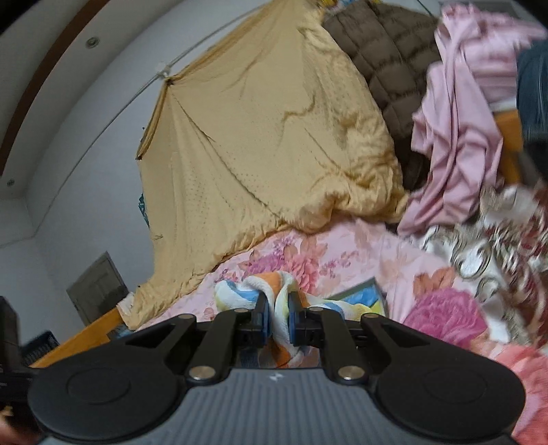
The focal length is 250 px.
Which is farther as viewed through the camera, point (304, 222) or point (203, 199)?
point (203, 199)

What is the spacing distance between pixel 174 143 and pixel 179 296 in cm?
73.2

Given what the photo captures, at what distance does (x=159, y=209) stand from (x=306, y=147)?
769 mm

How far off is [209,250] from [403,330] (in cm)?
79.5

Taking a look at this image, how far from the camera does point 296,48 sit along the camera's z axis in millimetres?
855

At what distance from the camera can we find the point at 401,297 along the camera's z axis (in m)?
0.309

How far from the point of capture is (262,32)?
3.098ft

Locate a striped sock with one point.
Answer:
(279, 301)

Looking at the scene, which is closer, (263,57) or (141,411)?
(141,411)

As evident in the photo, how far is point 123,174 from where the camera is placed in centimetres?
131.6

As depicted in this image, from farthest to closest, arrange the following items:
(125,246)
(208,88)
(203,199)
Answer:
1. (125,246)
2. (208,88)
3. (203,199)

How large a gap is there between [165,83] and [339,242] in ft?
4.146

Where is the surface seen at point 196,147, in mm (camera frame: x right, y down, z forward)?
(-355, -392, 1019)

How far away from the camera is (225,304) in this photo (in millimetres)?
127

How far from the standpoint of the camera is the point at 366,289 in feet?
1.335

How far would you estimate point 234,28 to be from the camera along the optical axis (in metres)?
1.000

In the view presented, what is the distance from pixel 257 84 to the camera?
95.8 centimetres

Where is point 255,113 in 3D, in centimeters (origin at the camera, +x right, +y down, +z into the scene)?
(-9.3, -51.3, 95.5)
